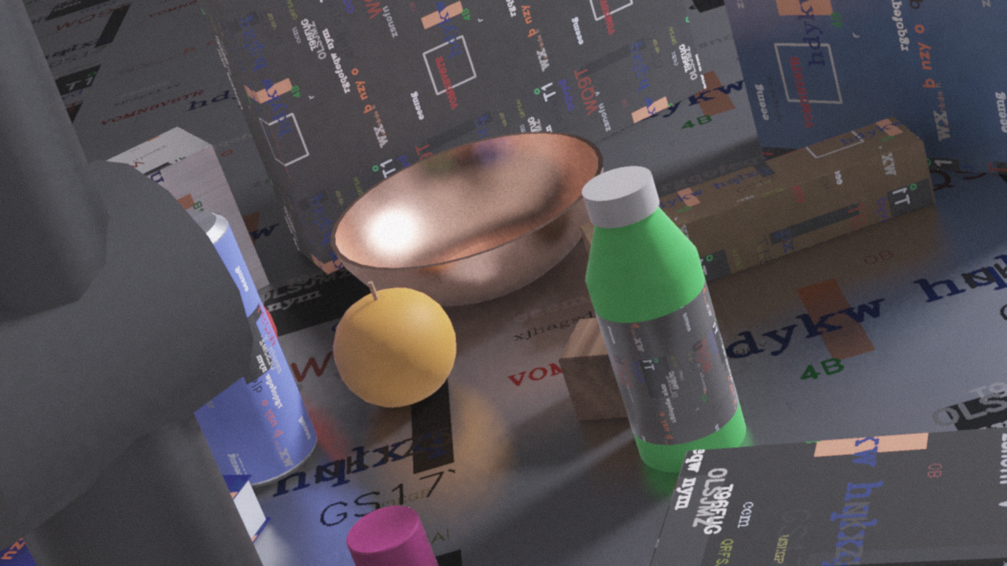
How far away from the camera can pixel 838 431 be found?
70.7 centimetres

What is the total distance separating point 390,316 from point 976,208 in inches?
12.15

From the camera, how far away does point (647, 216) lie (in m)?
0.67

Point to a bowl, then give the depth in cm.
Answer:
(471, 218), 99.4 cm

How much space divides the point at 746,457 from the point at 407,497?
8.95 inches

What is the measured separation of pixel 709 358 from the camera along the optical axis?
0.70 m

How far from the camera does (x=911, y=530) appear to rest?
521 millimetres

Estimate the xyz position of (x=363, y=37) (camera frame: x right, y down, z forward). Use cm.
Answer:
(-8.4, -14.8, 97.6)

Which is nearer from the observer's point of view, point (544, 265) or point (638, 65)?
point (544, 265)

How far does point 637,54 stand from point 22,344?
63.2 centimetres

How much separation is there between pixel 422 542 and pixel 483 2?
44.6 cm

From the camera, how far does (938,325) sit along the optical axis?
757 millimetres

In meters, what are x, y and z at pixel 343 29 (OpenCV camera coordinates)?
(-0.096, -0.151, 0.969)

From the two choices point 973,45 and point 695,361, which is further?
point 973,45

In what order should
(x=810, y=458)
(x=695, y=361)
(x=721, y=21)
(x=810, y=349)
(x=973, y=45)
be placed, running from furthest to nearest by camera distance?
(x=721, y=21), (x=973, y=45), (x=810, y=349), (x=695, y=361), (x=810, y=458)

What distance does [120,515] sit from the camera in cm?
54.4

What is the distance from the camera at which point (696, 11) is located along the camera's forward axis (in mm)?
1238

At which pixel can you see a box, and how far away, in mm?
[800,198], 847 mm

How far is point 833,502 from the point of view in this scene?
545 mm
